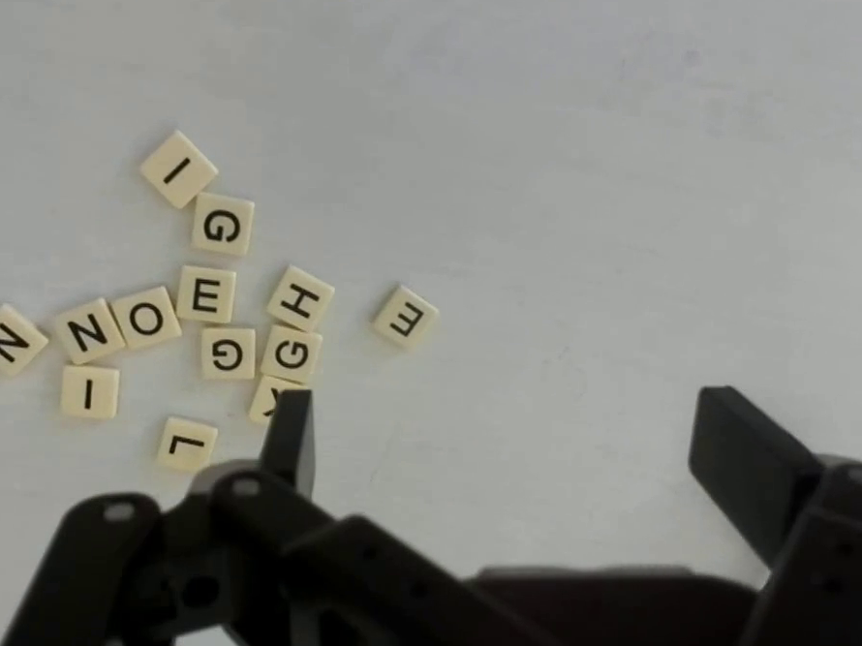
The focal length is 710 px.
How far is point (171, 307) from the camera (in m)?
0.243
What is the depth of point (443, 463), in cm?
28.4
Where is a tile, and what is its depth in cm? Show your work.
Pixel: (178, 170)
Endpoints: (158, 149), (199, 191)
Size in the image = √((199 − 158)² + (191 − 149)²) = 59 px
True size ≈ 1.8 cm
Depth = focal length × true size / size in the image = 710 × 1.8 / 59 = 21.7 cm
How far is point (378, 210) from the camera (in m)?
0.248
